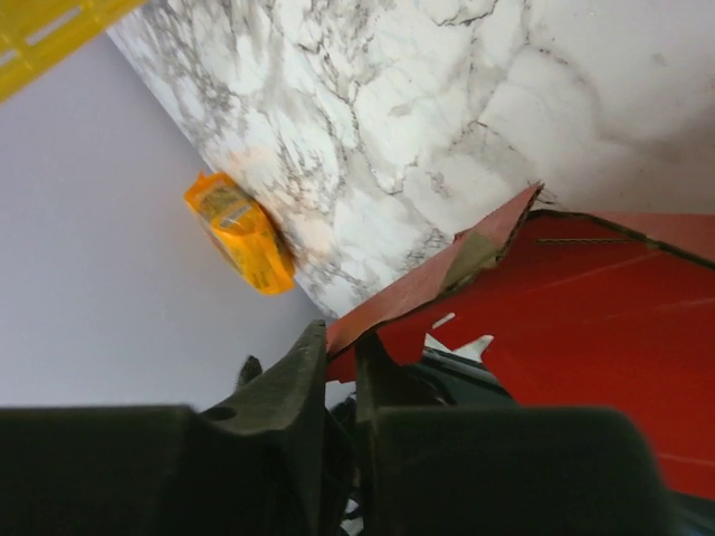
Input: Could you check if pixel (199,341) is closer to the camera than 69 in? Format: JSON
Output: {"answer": true}
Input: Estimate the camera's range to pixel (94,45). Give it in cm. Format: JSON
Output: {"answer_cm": 69.4}
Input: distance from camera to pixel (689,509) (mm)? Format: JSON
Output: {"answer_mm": 226}
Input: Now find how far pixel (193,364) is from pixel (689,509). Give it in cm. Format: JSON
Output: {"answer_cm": 68.2}
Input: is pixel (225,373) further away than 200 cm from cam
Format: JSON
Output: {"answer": false}
